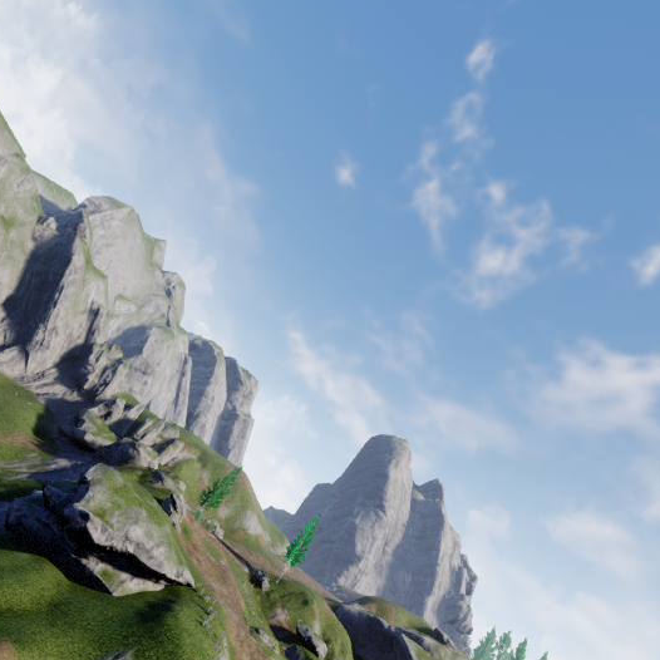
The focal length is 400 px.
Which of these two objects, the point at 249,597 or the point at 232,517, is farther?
the point at 232,517

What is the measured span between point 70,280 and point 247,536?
5991 centimetres

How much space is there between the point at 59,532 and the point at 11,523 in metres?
4.41

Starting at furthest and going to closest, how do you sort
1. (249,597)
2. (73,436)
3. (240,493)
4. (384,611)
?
(240,493) > (384,611) > (73,436) > (249,597)

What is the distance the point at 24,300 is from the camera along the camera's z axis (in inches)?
2918

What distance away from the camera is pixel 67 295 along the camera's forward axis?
7484 centimetres

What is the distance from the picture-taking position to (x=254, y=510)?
7399 centimetres

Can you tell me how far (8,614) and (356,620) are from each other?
50.9 m

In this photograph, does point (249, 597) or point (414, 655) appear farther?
point (414, 655)

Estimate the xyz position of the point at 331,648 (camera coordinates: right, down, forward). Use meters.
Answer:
(-0.03, 40.73, 49.31)

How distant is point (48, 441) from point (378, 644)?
2230 inches

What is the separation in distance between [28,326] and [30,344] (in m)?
3.91

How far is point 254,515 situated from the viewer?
240 ft

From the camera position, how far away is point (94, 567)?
94.5ft

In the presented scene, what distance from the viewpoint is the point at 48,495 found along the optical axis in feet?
102

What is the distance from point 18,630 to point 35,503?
1589 cm

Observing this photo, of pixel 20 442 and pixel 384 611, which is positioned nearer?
pixel 20 442

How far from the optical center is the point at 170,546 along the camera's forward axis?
32796 millimetres

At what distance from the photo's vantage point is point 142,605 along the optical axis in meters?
27.8

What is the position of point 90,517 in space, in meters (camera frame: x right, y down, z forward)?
(-18.04, 14.10, 28.20)

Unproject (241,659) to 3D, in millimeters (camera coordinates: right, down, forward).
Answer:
(-7415, 27098, 31140)

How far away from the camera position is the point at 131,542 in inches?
1191

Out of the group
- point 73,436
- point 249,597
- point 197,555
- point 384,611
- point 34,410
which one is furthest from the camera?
point 384,611
